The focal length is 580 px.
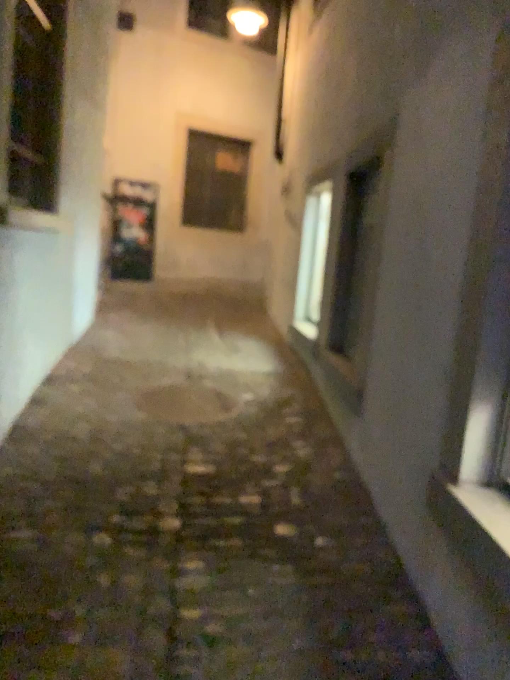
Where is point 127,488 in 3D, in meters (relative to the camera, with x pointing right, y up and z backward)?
(-0.55, -0.68, -2.54)

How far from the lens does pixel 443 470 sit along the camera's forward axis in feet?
5.89

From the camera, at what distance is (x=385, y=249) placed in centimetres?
270

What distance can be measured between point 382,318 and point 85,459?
1.56 m

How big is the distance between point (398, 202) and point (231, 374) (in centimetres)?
225

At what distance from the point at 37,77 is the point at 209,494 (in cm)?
265

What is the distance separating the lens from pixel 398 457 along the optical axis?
2.25m

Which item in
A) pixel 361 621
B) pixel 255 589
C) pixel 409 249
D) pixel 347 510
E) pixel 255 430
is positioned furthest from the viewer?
pixel 255 430

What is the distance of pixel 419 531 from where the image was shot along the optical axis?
1953 mm

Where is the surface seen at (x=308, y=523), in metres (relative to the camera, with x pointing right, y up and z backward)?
(0.22, -0.78, -2.38)

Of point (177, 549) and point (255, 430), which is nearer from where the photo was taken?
point (177, 549)

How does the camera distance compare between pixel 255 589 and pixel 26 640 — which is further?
pixel 255 589

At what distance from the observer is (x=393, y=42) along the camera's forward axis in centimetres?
284

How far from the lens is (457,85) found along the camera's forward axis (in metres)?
1.94

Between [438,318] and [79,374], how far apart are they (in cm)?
277

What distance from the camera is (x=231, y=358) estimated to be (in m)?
4.85

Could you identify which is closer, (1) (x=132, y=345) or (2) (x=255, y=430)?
(2) (x=255, y=430)

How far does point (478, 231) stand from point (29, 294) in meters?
2.48

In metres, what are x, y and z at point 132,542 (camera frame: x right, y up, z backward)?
(-0.45, -0.77, -2.14)

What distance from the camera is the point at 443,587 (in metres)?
1.73

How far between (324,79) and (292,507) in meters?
3.50

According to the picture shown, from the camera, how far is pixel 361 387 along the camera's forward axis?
297 centimetres

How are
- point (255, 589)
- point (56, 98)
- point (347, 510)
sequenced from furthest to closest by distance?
point (56, 98) > point (347, 510) > point (255, 589)
